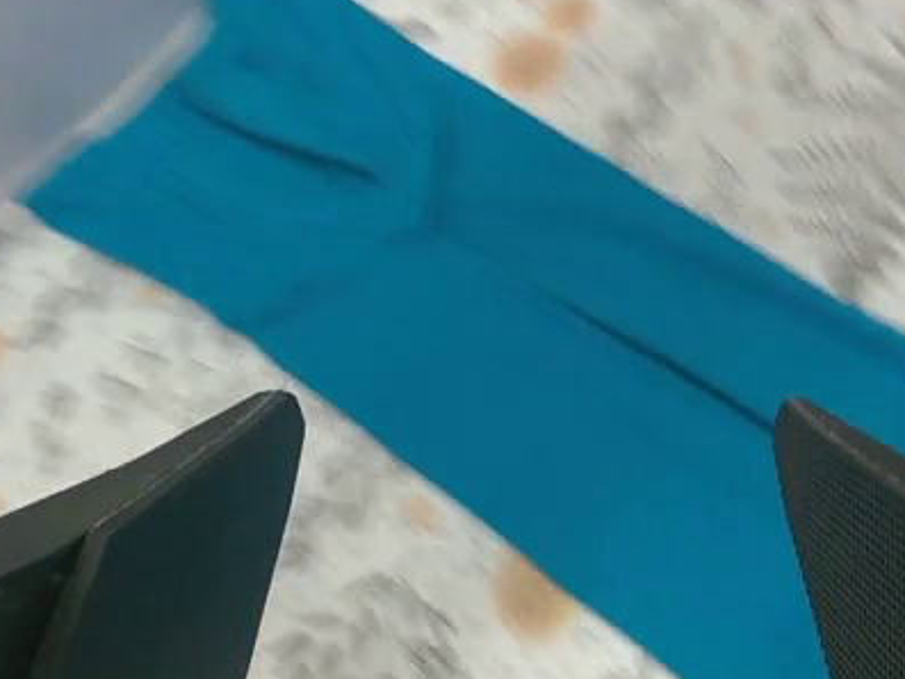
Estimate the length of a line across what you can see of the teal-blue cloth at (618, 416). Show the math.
Real span ≈ 18.6 cm
Opposite edges: (533, 557), (728, 236)
Span in pixels = sqrt((728 - 533)^2 + (557 - 236)^2) = 376 px
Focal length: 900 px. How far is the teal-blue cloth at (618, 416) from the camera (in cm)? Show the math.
Depth = focal length * real span / span in pixels = 900 * 18.6 / 376 = 44.5 cm
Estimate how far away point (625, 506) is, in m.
0.418
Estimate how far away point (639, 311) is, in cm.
44.8
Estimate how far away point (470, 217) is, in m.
0.480
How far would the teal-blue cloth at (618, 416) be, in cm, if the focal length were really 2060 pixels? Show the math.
Depth = focal length * real span / span in pixels = 2060 * 18.6 / 376 = 101.9 cm
